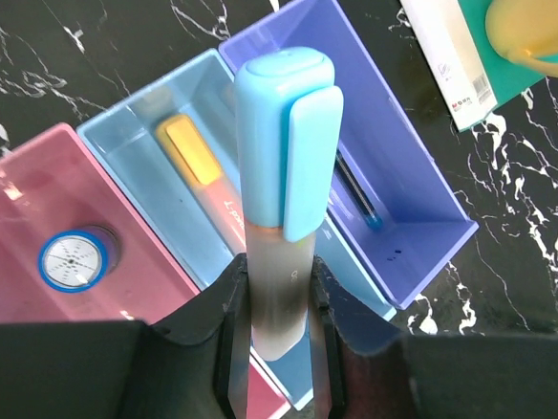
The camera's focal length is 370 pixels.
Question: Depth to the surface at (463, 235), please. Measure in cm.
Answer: 21.8

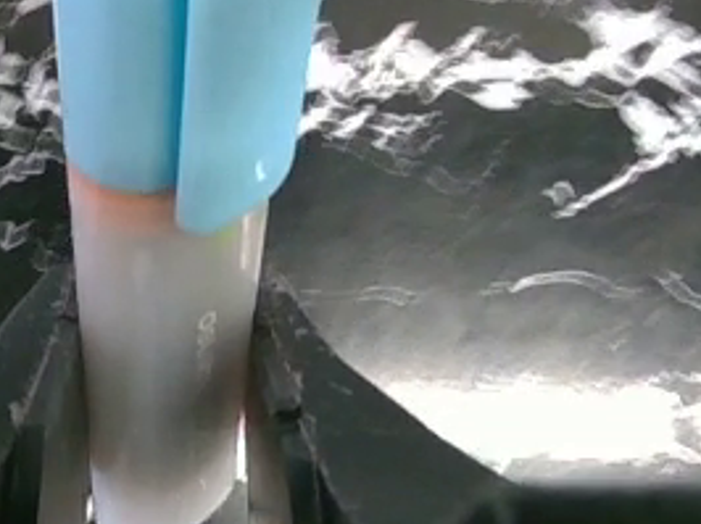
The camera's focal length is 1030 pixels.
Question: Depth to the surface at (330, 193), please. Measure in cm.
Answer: 36.2

